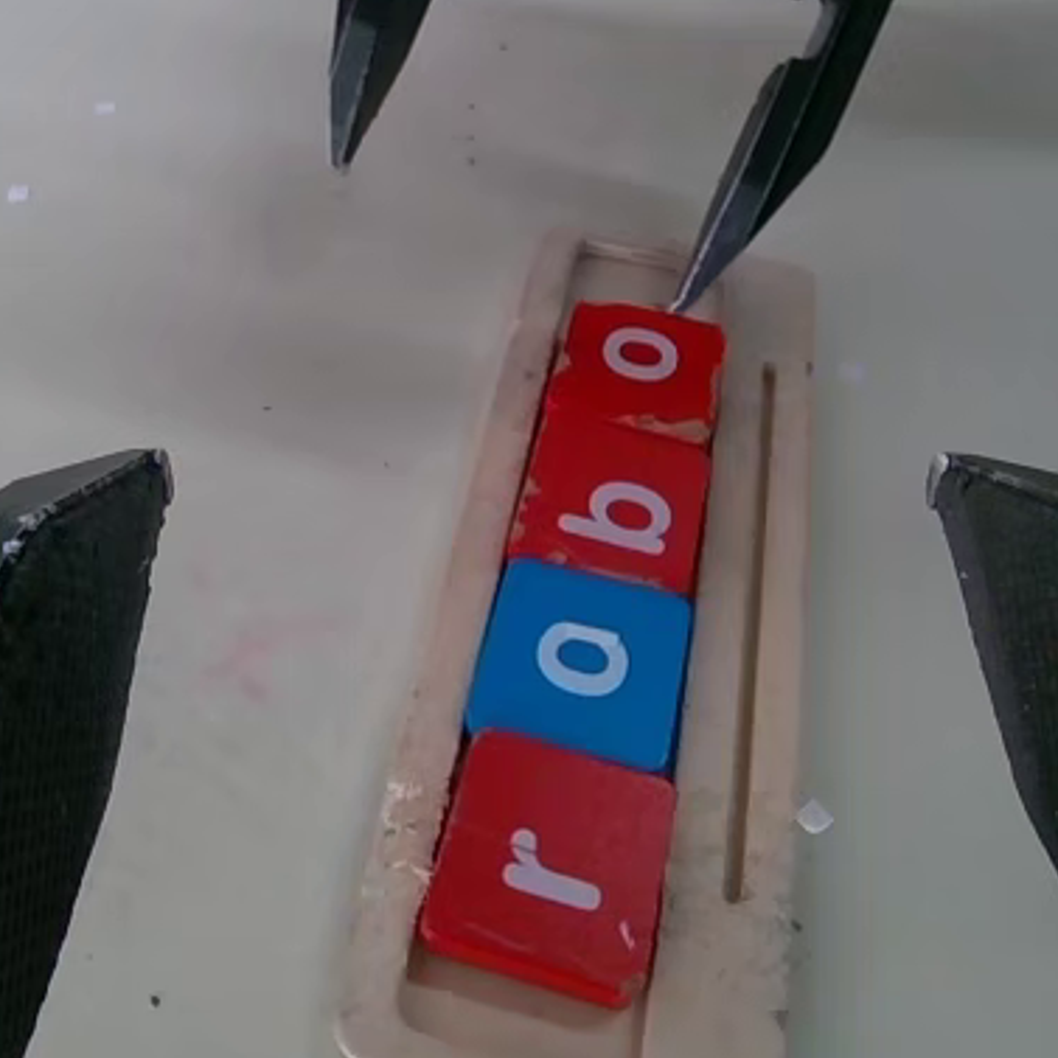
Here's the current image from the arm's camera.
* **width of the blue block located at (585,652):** 1.3 inches
